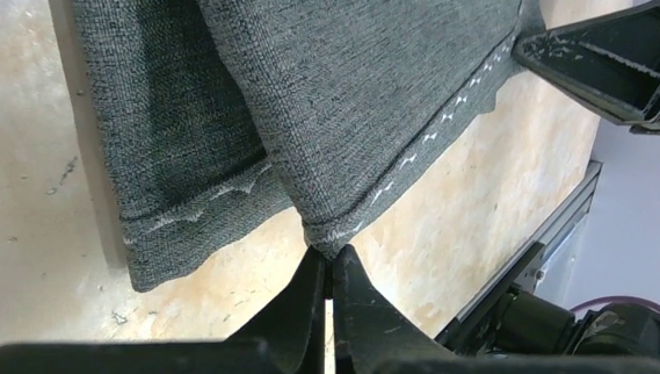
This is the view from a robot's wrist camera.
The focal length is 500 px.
The estimated depth of point (82, 143) from the camera is 13 cm.
The estimated depth of point (349, 162) from the camera is 15 cm.
The estimated depth of point (136, 283) from the camera is 14 cm.
The estimated depth of point (256, 293) from the camera is 20 cm.
